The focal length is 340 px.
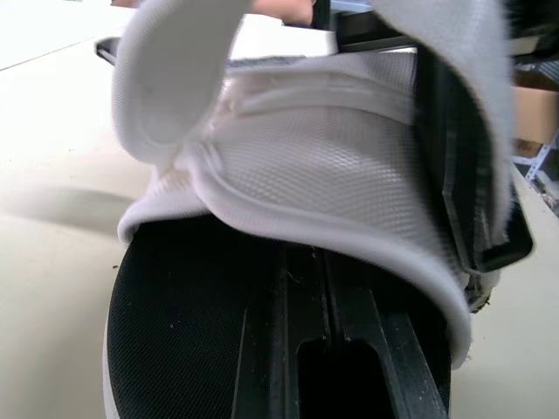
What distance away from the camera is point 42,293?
114mm

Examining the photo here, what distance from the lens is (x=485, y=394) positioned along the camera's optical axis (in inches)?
3.91

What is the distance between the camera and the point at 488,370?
10.5 centimetres

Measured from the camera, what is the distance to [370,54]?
3.62 inches

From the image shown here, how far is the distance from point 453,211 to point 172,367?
7.0 centimetres

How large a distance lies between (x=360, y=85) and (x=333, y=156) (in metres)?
0.026

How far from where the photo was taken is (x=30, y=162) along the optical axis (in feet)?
0.571

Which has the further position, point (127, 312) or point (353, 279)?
point (127, 312)

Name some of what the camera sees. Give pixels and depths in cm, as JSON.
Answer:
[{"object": "footbed", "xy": [175, 332], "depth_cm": 8.2}]

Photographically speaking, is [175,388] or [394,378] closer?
[394,378]

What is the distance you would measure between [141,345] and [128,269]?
0.062 feet

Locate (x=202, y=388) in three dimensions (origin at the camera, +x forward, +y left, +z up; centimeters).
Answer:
(7.2, 1.6, -3.7)

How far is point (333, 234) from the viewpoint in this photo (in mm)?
63

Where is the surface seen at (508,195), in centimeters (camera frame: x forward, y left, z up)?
(6.5, -4.3, 0.3)

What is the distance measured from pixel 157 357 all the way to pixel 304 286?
0.142 ft

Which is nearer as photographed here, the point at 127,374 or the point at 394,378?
the point at 394,378

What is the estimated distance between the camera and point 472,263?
71 millimetres

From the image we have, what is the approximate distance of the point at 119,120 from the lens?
76 millimetres
